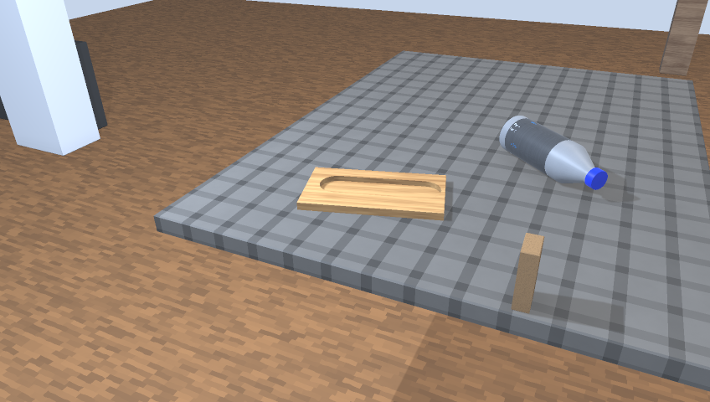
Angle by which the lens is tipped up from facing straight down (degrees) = 60
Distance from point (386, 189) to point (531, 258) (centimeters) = 32
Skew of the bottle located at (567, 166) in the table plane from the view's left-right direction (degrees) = 67
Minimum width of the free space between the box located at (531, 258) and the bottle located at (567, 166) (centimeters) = 25
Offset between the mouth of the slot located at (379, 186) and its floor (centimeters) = 1
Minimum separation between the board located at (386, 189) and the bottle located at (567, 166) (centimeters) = 14
